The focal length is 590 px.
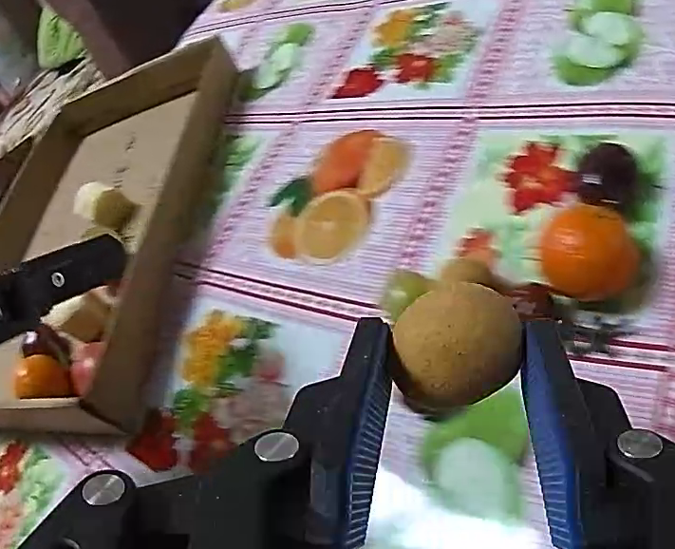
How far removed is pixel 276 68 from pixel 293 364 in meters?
0.255

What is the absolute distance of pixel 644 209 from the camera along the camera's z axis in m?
0.210

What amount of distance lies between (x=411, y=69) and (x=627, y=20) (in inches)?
5.24

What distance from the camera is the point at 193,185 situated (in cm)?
36.5

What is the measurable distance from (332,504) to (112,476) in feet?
0.108

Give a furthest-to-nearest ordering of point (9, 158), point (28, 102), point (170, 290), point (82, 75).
point (28, 102), point (82, 75), point (9, 158), point (170, 290)

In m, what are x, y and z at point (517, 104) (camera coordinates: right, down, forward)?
(0.091, -0.086, 0.278)

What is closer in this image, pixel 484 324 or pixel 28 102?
pixel 484 324

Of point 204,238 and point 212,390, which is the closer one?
point 212,390

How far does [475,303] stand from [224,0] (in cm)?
54.4

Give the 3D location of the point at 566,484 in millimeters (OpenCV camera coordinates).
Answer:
(31, 31, 74)

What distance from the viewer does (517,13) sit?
0.318m

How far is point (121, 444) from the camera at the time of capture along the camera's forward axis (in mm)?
281

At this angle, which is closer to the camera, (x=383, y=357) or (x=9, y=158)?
(x=383, y=357)

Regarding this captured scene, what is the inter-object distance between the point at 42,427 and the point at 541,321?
29.9 centimetres

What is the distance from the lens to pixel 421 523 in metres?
0.189

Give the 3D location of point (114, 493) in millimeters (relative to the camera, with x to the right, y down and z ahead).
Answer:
(-34, 32, 78)

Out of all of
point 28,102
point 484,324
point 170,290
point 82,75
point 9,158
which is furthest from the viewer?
point 28,102

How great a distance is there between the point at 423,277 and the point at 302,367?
0.068 metres

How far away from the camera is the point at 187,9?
1.451 metres

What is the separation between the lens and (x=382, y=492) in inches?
7.99

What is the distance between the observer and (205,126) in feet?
1.271

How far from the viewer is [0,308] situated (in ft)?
0.509
